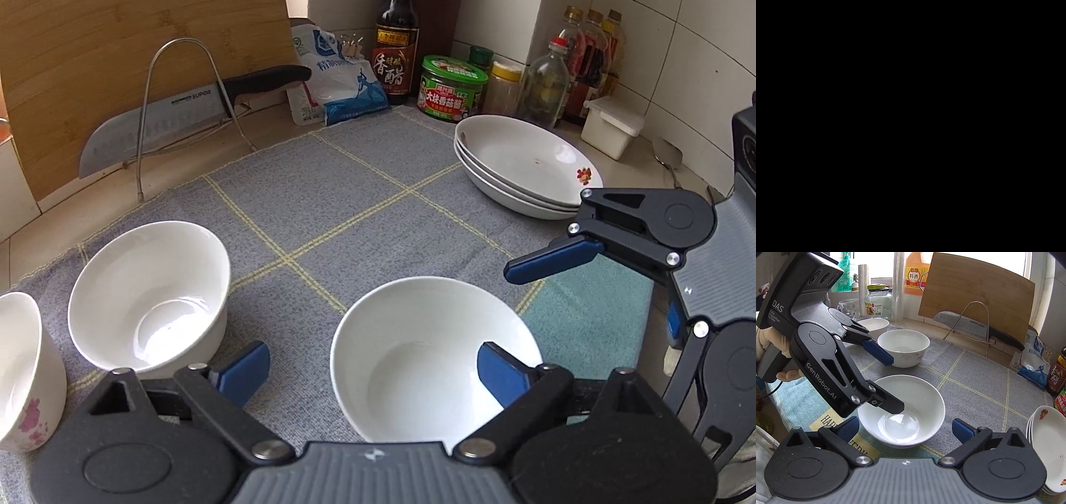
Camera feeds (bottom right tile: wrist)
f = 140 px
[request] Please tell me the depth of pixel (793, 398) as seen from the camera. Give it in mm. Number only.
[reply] 228
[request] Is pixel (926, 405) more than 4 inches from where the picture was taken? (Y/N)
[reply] Y
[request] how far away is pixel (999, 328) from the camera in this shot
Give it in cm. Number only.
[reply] 33.9
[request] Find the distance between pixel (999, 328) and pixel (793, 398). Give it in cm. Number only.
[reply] 55.3
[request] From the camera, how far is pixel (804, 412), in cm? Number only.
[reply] 20.8
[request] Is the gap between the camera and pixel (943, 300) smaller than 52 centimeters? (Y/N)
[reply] Y
